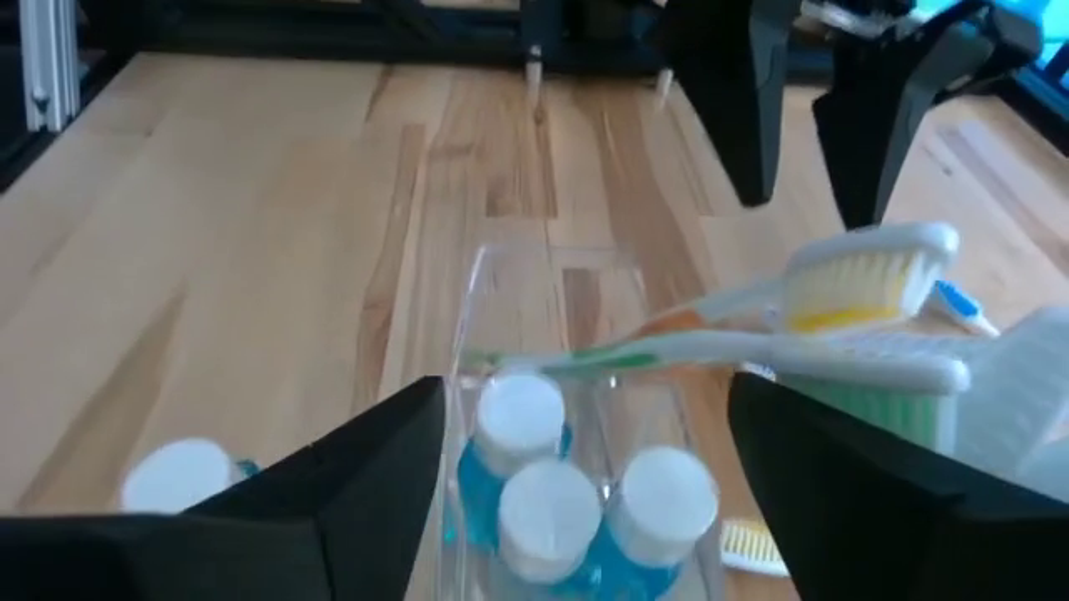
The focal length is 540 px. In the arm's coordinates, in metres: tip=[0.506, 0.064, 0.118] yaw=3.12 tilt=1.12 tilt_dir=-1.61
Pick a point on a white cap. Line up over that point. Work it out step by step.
White cap: pixel (552, 508)
Spot straight below the gripper: (563, 580)
Offset right in the image ≈ -0.008 m
Offset up in the image ≈ -0.013 m (measured in the arm's xy plane; from this camera angle, the point appears above the landing spot)
Image right, in the arm's axes = (cos(yaw), sin(yaw)) = (cos(3.12), sin(3.12)) = (-1.000, 0.022)
Image up, in the arm's axes = (-sin(yaw), cos(yaw)) = (-0.022, -1.000)
Move = offset right × image right + offset up × image up = -0.008 × (-1.000, 0.022) + (-0.013) × (-0.022, -1.000) = (0.008, 0.013) m
Target = tip + move = (0.506, 0.064) + (0.008, 0.013) = (0.514, 0.077) m
Length of the move = √(0.008² + 0.013²) = 0.015 m
Lined up before moving (within 0.02 m)? 0.015 < 0.02, so yes
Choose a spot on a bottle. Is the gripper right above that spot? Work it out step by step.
Bottle: pixel (518, 434)
Spot straight below the gripper: (563, 580)
Offset right in the image ≈ -0.016 m
Offset up in the image ≈ 0.004 m
Image right, in the arm's axes = (cos(yaw), sin(yaw)) = (cos(3.12), sin(3.12)) = (-1.000, 0.022)
Image up, in the arm's axes = (-sin(yaw), cos(yaw)) = (-0.022, -1.000)
Move = offset right × image right + offset up × image up = -0.016 × (-1.000, 0.022) + 0.004 × (-0.022, -1.000) = (0.016, -0.004) m
Target = tip + move = (0.506, 0.064) + (0.016, -0.004) = (0.522, 0.060) m
Length of the move = √(0.016² + (-0.004)²) = 0.016 m
Lined up (within 0.02 m)? 0.016 < 0.02, so yes
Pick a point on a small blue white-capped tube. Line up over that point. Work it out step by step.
Small blue white-capped tube: pixel (952, 303)
Spot straight below the gripper: (563, 580)
Offset right in the image ≈ 0.217 m
Offset up in the image ≈ 0.141 m
Image right, in the arm's axes = (cos(yaw), sin(yaw)) = (cos(3.12), sin(3.12)) = (-1.000, 0.022)
Image up, in the arm's axes = (-sin(yaw), cos(yaw)) = (-0.022, -1.000)
Move = offset right × image right + offset up × image up = 0.217 × (-1.000, 0.022) + 0.141 × (-0.022, -1.000) = (-0.220, -0.136) m
Target = tip + move = (0.506, 0.064) + (-0.220, -0.136) = (0.286, -0.072) m
Length of the move = √((-0.220)² + (-0.136)²) = 0.259 m
Lined up before moving (within 0.02 m)? 0.259 ≥ 0.02, so no
